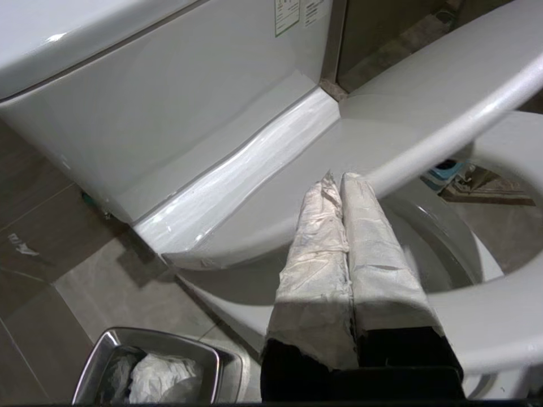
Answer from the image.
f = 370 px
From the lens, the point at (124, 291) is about 100.3 cm away.
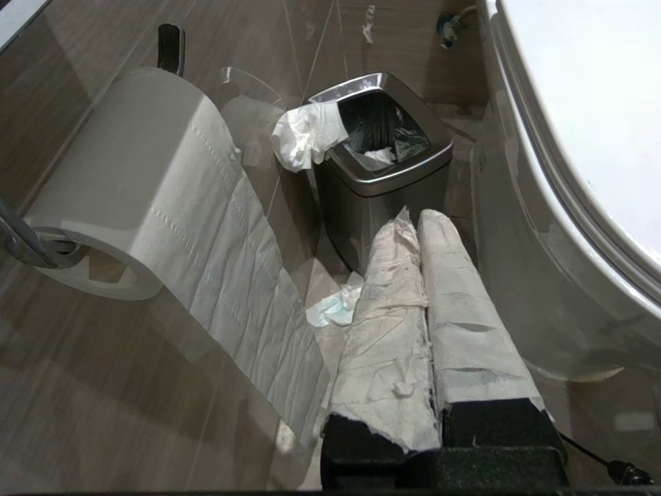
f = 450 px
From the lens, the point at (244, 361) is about 31.4 cm away.
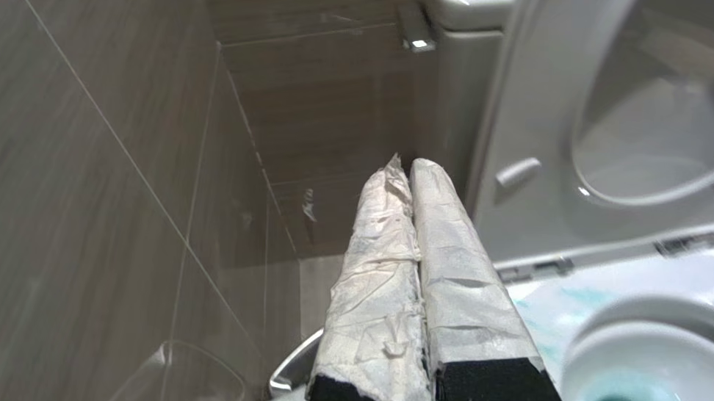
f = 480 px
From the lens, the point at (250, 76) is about 74.5 cm away.
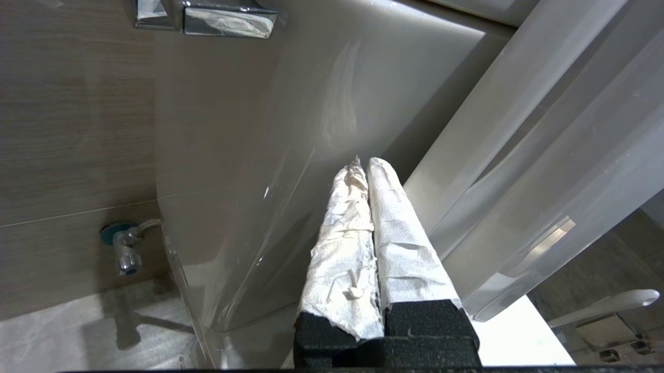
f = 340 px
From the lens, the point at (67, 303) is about 63.4 cm away.
